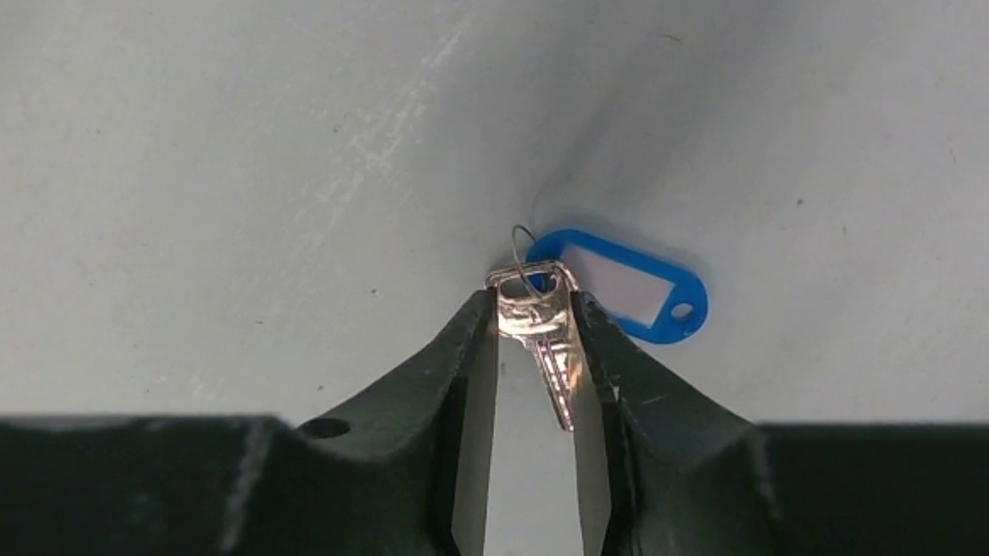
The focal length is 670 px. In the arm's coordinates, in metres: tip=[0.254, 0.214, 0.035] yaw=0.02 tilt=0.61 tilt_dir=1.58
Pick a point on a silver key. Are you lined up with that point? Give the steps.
Silver key: at (545, 333)
Spot straight below the gripper: (532, 271)
Error right in the picture ≈ 0.004 m
Error up in the picture ≈ -0.017 m
Picture right, in the arm's axes = (cos(yaw), sin(yaw)) = (cos(0.02), sin(0.02)) = (1.000, 0.020)
Picture up, in the arm's axes = (-sin(yaw), cos(yaw)) = (-0.020, 1.000)
Move = error right * picture right + error up * picture up = 0.004 * (1.000, 0.020) + (-0.017) * (-0.020, 1.000) = (0.004, -0.017) m
New position = tip + move = (0.254, 0.214) + (0.004, -0.017) = (0.258, 0.197) m
Length of the move = sqrt(0.004^2 + (-0.017)^2) = 0.017 m
Lined up (within 0.02 m)? 0.017 < 0.02, so yes
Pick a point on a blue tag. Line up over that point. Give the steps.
Blue tag: at (635, 285)
Spot straight below the gripper: (532, 271)
Error right in the picture ≈ 0.027 m
Error up in the picture ≈ -0.005 m
Picture right, in the arm's axes = (cos(yaw), sin(yaw)) = (cos(0.02), sin(0.02)) = (1.000, 0.020)
Picture up, in the arm's axes = (-sin(yaw), cos(yaw)) = (-0.020, 1.000)
Move = error right * picture right + error up * picture up = 0.027 * (1.000, 0.020) + (-0.005) * (-0.020, 1.000) = (0.027, -0.004) m
New position = tip + move = (0.254, 0.214) + (0.027, -0.004) = (0.281, 0.210) m
Length of the move = sqrt(0.027^2 + (-0.004)^2) = 0.027 m
Lined up already (within 0.02 m)? 0.027 >= 0.02, so no
